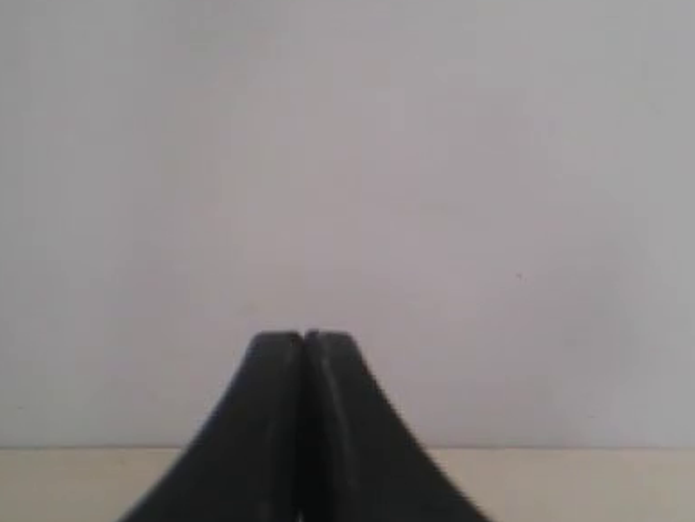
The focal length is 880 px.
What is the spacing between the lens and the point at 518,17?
2.254 ft

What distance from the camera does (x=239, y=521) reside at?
75 millimetres

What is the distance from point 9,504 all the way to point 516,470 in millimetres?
422

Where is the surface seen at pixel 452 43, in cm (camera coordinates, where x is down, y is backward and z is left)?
(-17.0, -68.5, -8.3)

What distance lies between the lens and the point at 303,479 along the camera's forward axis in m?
0.104

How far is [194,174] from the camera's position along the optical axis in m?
0.682

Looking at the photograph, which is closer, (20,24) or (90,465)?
(20,24)

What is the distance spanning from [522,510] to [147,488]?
0.980 ft

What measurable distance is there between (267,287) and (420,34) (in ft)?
0.790

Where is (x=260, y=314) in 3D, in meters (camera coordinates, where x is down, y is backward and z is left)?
(0.045, -0.745, 0.073)

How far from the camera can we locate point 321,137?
27.29 inches

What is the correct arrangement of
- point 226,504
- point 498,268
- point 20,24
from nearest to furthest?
point 226,504, point 20,24, point 498,268

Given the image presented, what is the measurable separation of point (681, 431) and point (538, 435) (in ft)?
0.495

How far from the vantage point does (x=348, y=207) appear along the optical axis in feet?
2.375

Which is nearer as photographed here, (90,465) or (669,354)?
(90,465)

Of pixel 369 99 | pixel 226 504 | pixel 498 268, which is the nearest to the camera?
pixel 226 504

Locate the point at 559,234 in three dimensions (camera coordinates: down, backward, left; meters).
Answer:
(-0.024, -0.778, -0.183)

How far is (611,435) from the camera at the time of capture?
0.885 meters

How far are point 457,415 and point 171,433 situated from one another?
25.9cm

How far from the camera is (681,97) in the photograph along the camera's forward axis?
0.747 m

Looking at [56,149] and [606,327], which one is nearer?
[56,149]

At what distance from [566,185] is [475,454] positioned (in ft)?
0.844

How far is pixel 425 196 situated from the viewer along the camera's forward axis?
2.412 ft
